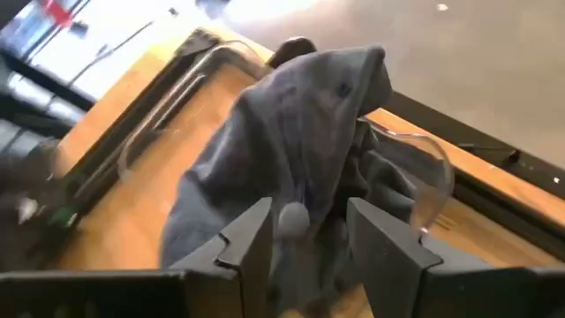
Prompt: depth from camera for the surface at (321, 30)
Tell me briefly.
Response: The surface at (321, 30) sits about 1558 millimeters away.

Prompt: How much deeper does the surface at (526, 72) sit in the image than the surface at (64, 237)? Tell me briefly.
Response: Depth difference is 664 millimeters.

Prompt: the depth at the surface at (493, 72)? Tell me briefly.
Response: Depth: 1110 millimeters.

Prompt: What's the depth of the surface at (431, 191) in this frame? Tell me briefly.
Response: I'd say 261 millimeters.

